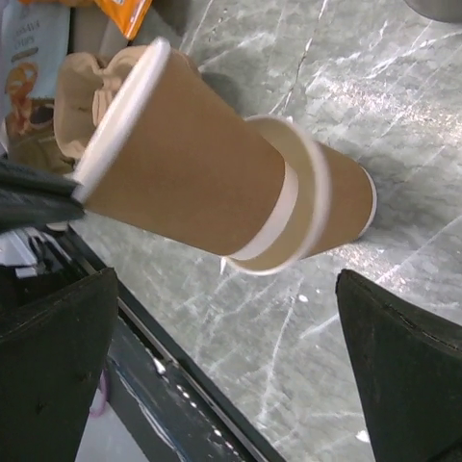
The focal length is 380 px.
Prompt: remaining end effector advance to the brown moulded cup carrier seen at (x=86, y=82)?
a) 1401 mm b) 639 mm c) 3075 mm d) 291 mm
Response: d

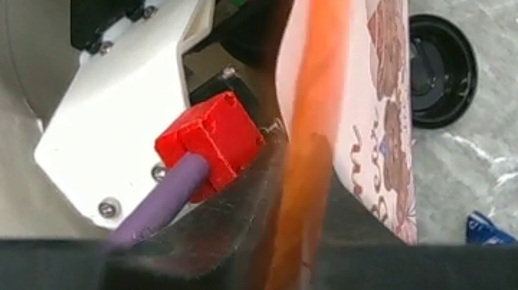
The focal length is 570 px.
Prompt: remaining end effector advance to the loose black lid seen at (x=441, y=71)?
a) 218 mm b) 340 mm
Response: a

